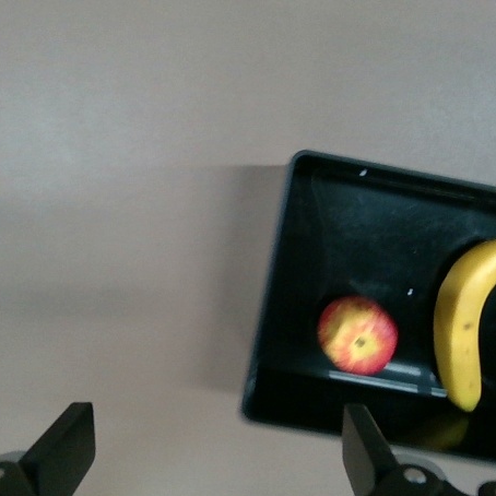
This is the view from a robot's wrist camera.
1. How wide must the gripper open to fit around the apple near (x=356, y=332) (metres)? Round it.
roughly 0.08 m
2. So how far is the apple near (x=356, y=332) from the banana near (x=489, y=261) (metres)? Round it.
roughly 0.15 m
